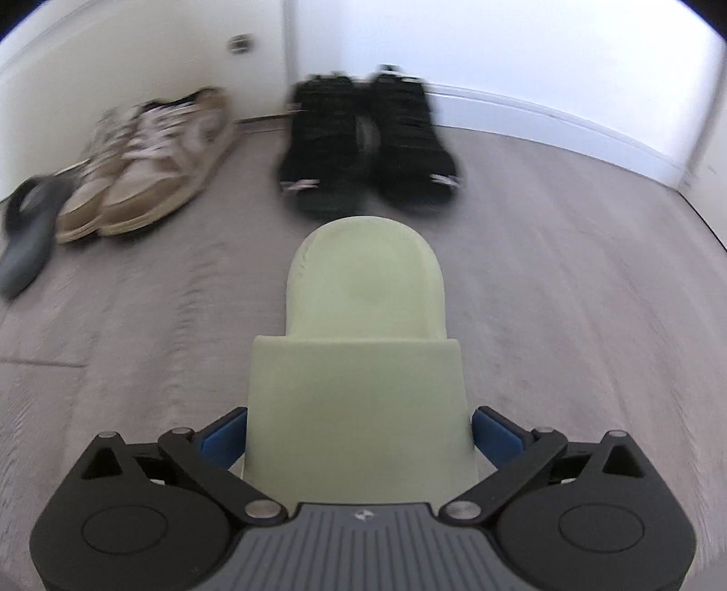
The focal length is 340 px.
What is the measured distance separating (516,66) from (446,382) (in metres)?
0.48

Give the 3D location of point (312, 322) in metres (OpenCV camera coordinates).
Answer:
(-0.023, -0.003, 0.146)

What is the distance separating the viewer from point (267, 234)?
0.27 metres

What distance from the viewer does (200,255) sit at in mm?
255

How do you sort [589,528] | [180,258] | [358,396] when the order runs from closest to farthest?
1. [589,528]
2. [358,396]
3. [180,258]

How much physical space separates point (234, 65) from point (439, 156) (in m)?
0.32

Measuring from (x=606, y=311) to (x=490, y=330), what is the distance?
0.410ft

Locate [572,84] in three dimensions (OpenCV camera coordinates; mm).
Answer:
(315, -373, 340)

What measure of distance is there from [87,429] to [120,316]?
0.09 m

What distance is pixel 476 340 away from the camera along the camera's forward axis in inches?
8.58

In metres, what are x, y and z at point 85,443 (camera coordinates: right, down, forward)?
(-0.184, 0.074, 0.156)

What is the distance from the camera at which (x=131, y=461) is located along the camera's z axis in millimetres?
63

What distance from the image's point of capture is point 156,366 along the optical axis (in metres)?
0.19

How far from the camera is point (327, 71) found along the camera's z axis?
0.35 m

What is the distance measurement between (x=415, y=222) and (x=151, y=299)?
229 mm

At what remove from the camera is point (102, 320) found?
21.3 centimetres

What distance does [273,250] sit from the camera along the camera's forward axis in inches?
10.21

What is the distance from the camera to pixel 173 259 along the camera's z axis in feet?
0.83

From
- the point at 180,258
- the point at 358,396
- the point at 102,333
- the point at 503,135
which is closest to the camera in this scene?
the point at 358,396

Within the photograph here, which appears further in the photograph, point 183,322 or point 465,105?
point 465,105

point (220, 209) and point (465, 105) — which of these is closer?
point (220, 209)

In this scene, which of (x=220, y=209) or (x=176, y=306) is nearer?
(x=176, y=306)

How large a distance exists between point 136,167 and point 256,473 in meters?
0.32
